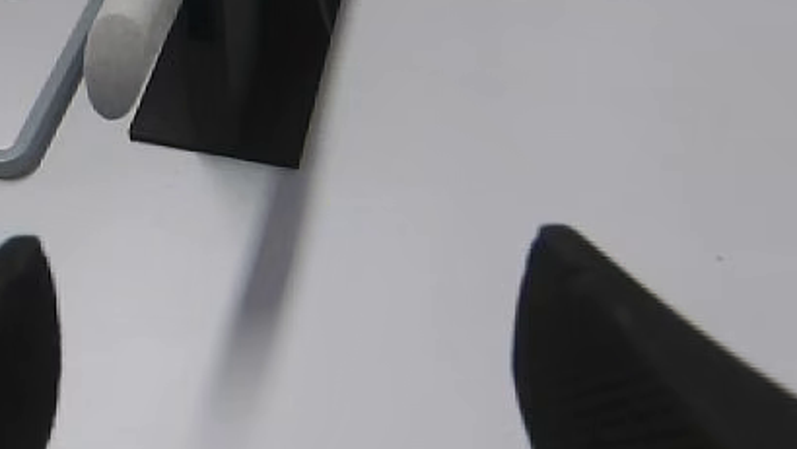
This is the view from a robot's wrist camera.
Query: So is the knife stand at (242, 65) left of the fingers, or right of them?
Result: left
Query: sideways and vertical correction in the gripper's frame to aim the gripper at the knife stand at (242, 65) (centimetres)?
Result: left 1.7 centimetres, down 7.5 centimetres
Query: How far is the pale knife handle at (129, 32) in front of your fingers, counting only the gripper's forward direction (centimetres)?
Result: 15.7 centimetres
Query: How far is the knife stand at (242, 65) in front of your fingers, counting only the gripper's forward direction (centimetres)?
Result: 27.1 centimetres
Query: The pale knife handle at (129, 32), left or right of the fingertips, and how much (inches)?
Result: left 1.7 inches
